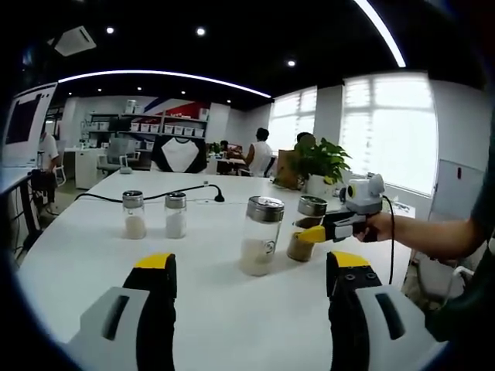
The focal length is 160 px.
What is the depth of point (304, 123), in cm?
321.1
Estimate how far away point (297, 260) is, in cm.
28.2
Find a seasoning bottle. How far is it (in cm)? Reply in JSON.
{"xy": [265, 210], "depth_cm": 21.2}
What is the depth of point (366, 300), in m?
0.05
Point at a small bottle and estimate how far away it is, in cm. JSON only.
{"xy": [133, 202], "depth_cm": 23.3}
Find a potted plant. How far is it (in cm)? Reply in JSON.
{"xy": [320, 164], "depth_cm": 90.0}
